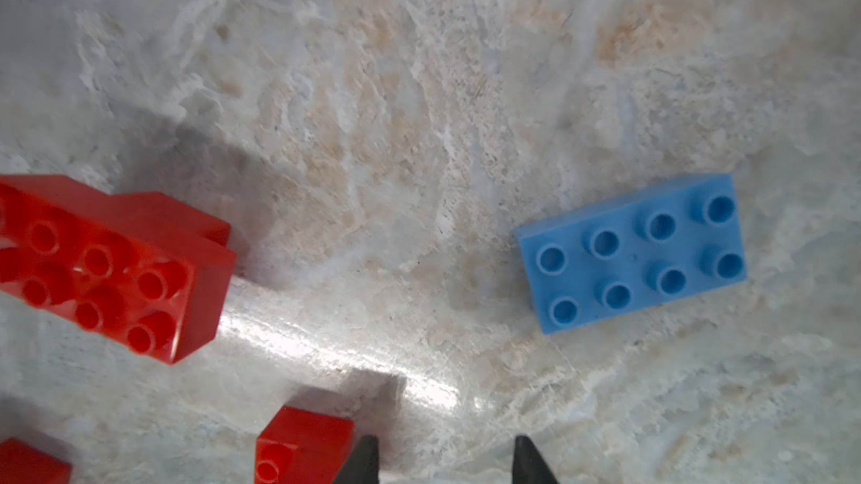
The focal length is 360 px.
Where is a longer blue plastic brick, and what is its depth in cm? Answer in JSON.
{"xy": [645, 249], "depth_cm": 10.9}
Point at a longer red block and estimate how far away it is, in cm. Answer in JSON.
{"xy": [125, 262], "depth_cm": 10.3}
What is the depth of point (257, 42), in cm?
12.5
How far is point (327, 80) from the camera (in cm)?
12.6
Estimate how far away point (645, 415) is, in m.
0.141
